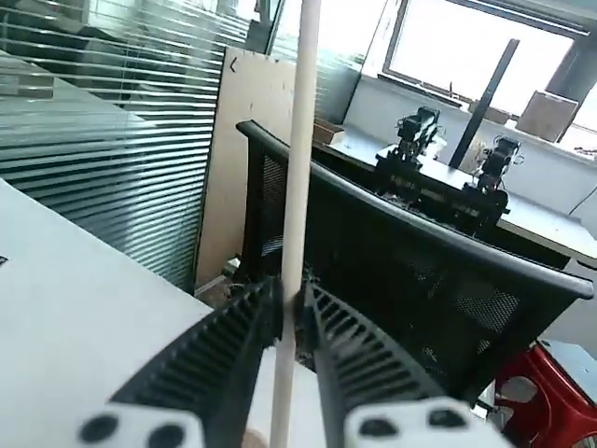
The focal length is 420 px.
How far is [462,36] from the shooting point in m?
1.943

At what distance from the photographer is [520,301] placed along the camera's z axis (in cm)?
50.7

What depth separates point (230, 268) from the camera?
819mm

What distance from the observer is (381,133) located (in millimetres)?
2081

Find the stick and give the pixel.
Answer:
(303, 140)

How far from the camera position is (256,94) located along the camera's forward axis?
1199 mm

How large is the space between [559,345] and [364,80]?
1415 millimetres

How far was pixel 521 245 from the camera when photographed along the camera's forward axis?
1.420 metres

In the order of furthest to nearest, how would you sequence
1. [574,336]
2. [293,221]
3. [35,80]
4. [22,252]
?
1. [574,336]
2. [35,80]
3. [22,252]
4. [293,221]

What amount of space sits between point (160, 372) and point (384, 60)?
2207 millimetres

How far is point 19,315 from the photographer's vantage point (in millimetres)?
392

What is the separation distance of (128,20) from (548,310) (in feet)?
3.231

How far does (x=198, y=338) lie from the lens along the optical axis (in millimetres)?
102

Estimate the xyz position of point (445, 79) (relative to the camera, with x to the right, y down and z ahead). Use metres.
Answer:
(0.653, -0.688, 2.010)

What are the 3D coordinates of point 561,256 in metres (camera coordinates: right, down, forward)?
(0.824, 0.104, 1.377)

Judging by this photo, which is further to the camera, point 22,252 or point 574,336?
point 574,336

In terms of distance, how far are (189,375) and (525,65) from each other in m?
2.136

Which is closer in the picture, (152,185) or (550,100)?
(152,185)
